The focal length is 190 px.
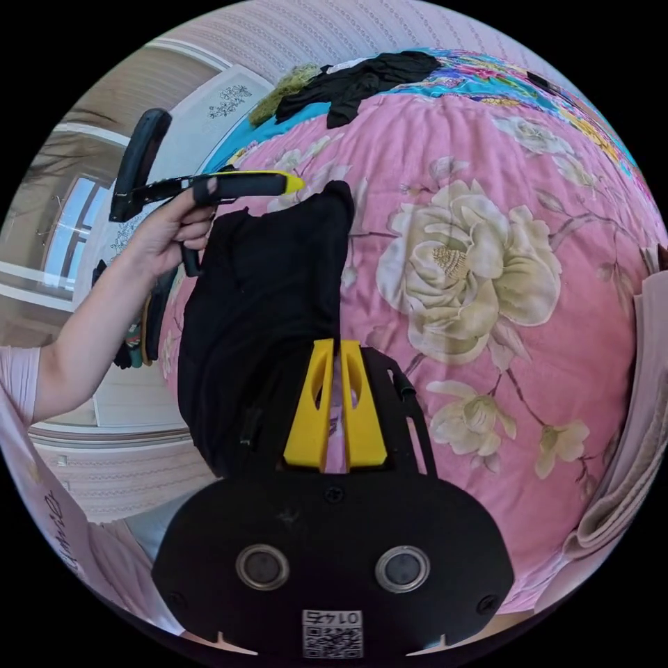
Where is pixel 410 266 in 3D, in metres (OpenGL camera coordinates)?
(0.077, 0.076, -0.182)

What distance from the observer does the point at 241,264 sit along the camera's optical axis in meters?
0.296

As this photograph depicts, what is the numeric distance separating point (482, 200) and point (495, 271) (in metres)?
0.087

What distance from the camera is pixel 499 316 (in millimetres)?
130

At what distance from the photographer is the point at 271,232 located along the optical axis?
10.80 inches

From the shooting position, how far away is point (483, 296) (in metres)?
0.139

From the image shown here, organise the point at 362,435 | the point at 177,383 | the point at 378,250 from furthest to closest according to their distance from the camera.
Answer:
the point at 177,383, the point at 378,250, the point at 362,435

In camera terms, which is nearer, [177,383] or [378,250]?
[378,250]

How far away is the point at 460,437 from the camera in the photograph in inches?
5.19

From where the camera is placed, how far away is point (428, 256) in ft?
0.565

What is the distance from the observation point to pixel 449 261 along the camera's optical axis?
16.0cm

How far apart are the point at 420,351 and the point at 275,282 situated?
207 millimetres

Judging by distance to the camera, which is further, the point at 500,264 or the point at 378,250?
the point at 378,250

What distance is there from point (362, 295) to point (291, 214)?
18.1cm

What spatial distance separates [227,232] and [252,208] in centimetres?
7.4

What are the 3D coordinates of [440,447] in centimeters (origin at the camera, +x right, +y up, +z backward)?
(9.1, -9.1, -13.8)

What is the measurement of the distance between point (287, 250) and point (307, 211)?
0.213ft

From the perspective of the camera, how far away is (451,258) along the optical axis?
0.521 feet

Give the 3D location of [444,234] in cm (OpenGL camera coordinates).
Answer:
(11.1, 11.0, -16.3)

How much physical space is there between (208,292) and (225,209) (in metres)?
0.293

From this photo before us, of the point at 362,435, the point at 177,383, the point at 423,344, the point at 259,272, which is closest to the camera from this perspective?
the point at 362,435

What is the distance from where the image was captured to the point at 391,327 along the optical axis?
0.610 feet
